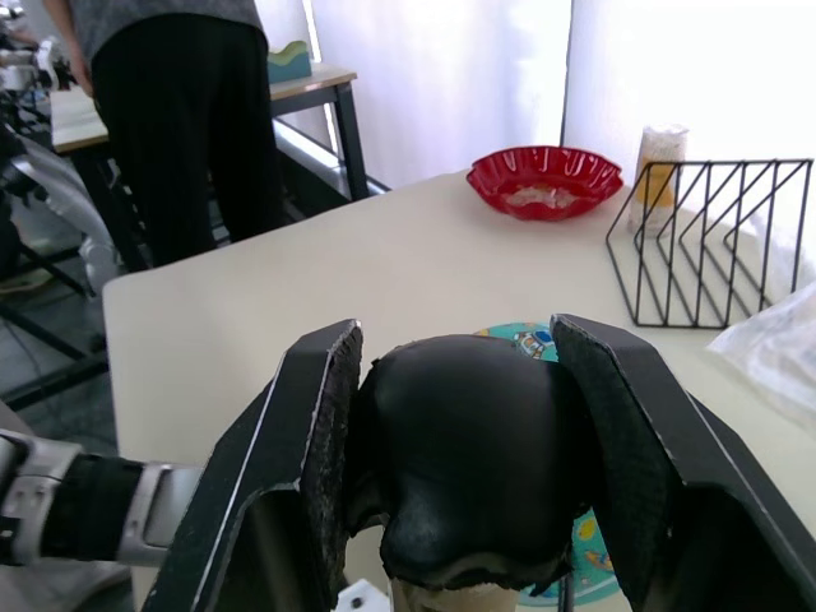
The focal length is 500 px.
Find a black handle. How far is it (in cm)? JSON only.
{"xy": [466, 446], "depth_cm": 6.9}
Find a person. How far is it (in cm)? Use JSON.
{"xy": [179, 116], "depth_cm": 93.3}
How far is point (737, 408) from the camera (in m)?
0.45
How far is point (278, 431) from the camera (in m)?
0.06
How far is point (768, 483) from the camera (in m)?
0.06
